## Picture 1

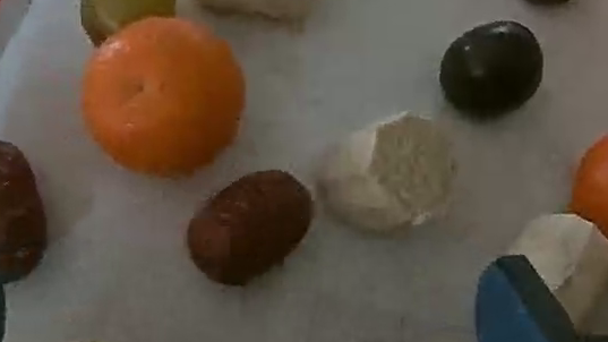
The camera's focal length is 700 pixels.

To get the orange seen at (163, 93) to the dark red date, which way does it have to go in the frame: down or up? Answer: down
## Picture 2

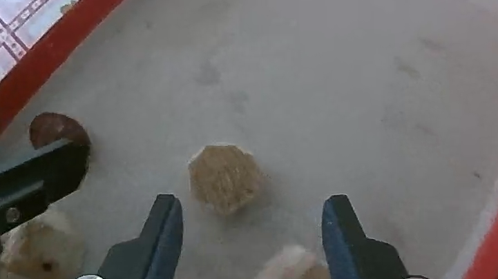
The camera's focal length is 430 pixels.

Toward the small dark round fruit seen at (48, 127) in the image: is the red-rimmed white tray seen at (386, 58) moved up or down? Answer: down
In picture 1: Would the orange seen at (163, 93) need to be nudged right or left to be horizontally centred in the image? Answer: right
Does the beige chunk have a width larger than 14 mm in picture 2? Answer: Yes
